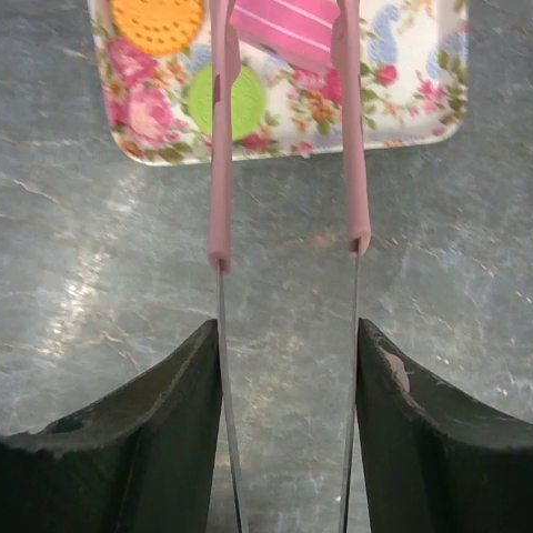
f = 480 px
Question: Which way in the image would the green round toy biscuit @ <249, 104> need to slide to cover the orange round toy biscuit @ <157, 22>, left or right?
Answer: left

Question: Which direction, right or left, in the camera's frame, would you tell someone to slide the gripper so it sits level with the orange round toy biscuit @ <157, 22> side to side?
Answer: left

